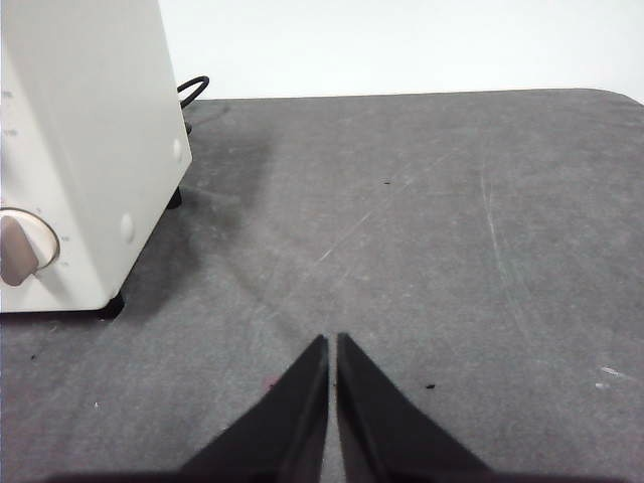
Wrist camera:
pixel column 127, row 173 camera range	11.3 inches
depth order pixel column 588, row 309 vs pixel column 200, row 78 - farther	pixel column 200, row 78
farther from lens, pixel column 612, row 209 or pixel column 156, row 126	pixel column 612, row 209
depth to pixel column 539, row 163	18.8 inches
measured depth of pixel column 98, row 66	10.0 inches
